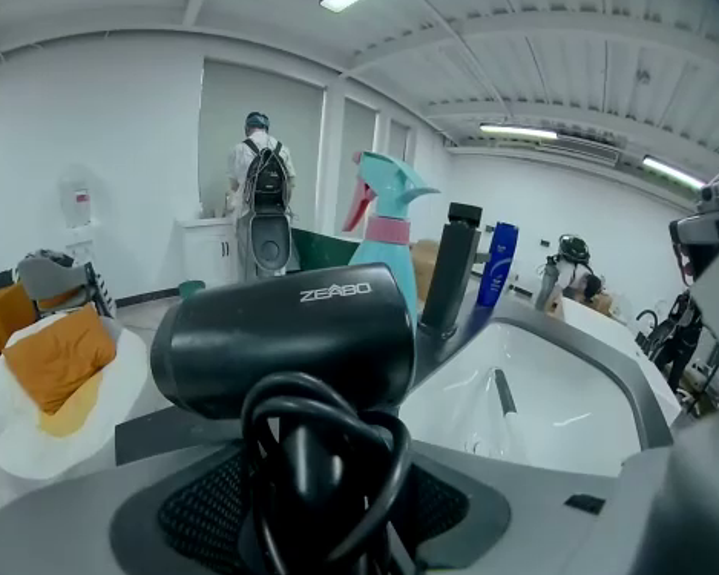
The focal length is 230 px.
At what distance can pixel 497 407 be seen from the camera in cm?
33.8

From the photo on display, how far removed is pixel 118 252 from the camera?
1516mm

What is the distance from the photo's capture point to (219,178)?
218.1 cm

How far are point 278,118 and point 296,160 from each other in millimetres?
565

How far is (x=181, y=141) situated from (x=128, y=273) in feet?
4.619

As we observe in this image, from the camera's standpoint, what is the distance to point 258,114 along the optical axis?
162.4 cm

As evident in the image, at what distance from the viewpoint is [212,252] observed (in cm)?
183.3

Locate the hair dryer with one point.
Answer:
(285, 341)

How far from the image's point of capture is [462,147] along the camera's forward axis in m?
4.597

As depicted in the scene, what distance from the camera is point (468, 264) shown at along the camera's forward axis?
31.4 centimetres

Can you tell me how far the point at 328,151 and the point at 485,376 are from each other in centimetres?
332.3

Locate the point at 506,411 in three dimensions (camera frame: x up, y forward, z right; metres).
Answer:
(-0.179, 0.302, 0.234)

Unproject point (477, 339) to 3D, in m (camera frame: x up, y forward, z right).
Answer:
(-0.082, 0.371, 0.201)

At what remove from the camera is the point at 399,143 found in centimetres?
402.3

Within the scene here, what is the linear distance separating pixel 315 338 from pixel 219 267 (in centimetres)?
224.2

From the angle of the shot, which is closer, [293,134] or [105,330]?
[105,330]

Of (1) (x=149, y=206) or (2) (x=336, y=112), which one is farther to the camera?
(2) (x=336, y=112)

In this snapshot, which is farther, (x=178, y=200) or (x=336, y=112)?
(x=336, y=112)
